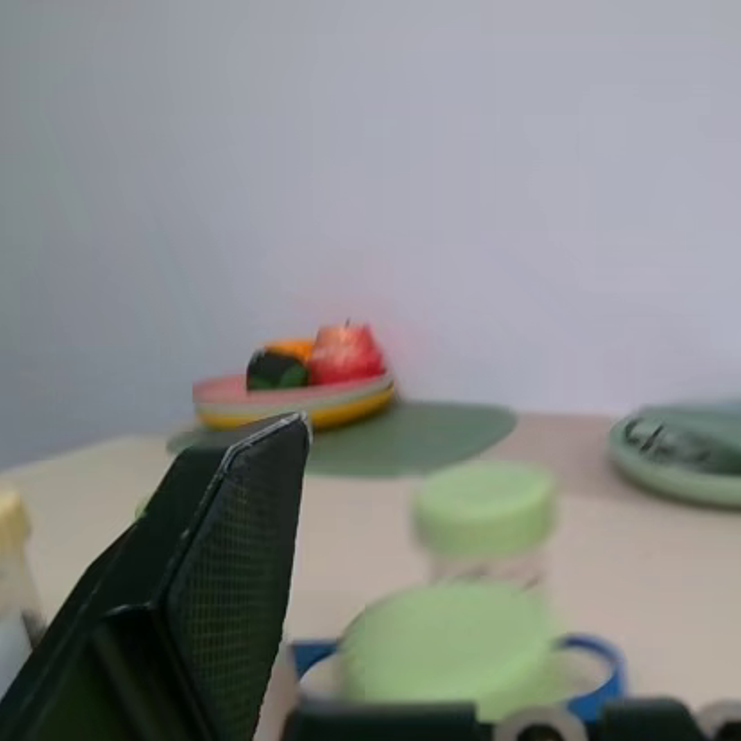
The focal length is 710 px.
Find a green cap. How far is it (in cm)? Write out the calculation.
Pixel: (477, 508)
Opposite edges: (414, 508), (554, 508)
Apparent span = 554 - 414 = 140 px
Real span: about 3.3 cm
Depth = focal length * real span / apparent span = 710 * 3.3 / 140 = 16.7 cm
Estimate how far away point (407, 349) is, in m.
0.756
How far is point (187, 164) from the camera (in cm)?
82.5
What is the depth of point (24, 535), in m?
0.186
